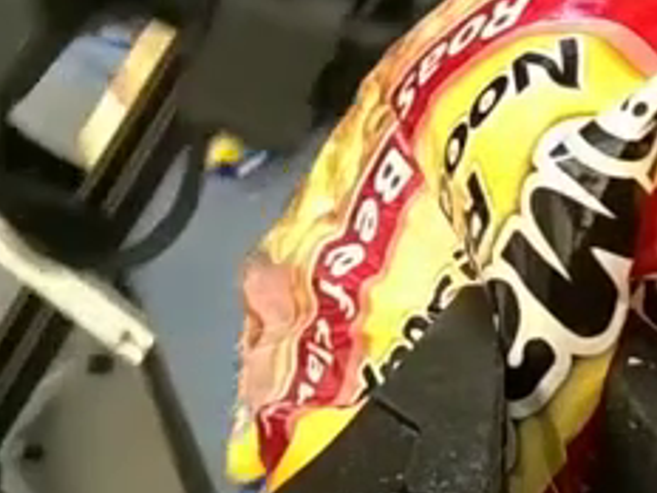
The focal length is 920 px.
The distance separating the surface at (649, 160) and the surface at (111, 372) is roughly 57.4 cm.
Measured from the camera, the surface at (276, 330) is 14.4 cm away.
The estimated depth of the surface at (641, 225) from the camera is 9.4 cm.
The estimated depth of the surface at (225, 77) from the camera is 24.7 cm.
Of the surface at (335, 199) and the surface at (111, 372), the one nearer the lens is the surface at (335, 199).
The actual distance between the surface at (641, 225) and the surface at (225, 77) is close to 17.0 cm.
